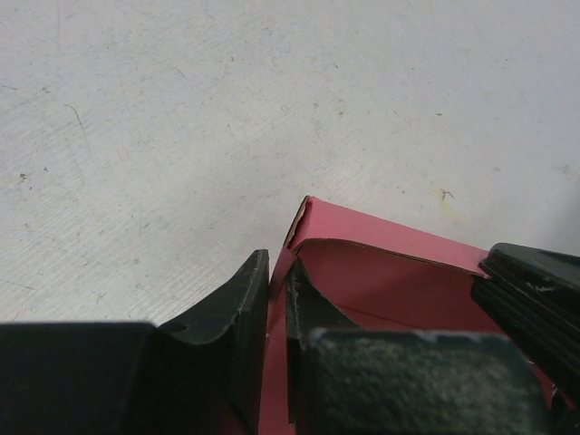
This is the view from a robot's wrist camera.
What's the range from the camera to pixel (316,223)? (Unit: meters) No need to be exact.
0.14 meters

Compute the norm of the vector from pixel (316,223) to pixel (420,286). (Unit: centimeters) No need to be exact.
7 centimeters

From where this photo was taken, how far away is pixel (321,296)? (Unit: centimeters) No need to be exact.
10 centimeters

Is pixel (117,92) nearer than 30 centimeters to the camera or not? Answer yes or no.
Yes

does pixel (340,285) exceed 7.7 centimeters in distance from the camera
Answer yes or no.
Yes

